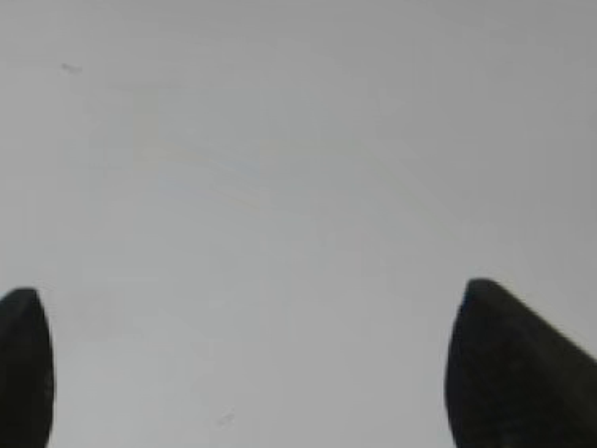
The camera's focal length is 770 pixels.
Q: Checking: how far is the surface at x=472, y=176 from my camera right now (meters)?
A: 0.405
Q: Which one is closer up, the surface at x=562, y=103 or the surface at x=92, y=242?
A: surface at x=92, y=242
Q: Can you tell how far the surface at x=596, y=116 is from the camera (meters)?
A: 0.434
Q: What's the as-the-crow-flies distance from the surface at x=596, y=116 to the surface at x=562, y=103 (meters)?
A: 0.018
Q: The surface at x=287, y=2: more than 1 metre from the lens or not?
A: no
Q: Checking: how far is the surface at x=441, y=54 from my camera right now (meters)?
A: 0.456
